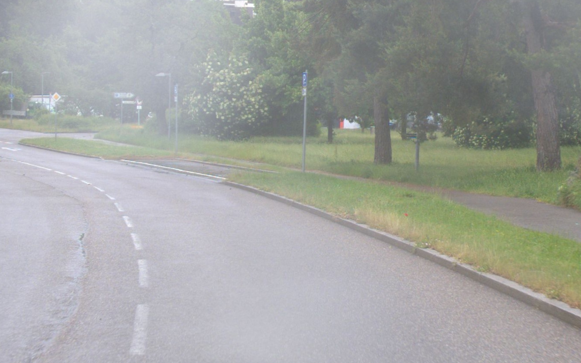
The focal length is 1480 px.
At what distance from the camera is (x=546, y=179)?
32805mm

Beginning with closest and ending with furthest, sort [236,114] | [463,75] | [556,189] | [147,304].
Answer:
[147,304] → [556,189] → [463,75] → [236,114]

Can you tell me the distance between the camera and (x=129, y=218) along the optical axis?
83.2ft

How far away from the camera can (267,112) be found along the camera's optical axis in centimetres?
7720

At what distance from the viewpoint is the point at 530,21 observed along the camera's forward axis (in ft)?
123

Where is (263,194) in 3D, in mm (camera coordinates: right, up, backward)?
(-598, -300, -33167)

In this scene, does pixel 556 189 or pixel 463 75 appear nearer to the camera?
pixel 556 189

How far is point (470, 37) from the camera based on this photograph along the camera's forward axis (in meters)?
41.8

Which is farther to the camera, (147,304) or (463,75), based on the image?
(463,75)

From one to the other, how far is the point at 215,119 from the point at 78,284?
63.5m

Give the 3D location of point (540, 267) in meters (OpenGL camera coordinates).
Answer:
(2.44, -0.83, -14.49)

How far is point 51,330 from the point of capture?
1185cm

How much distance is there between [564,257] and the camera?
1560 centimetres

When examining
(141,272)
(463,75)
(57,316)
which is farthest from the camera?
(463,75)

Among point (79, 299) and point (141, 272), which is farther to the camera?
point (141, 272)

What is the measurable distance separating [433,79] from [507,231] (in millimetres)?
21657

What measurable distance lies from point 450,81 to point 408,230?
77.8ft

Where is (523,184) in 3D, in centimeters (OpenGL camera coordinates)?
(517, -7, -3291)

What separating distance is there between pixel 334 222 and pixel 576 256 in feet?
26.6

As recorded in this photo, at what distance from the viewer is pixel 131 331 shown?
1162 centimetres

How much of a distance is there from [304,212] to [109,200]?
6279 millimetres

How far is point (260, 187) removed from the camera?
36338mm

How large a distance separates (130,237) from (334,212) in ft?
18.0
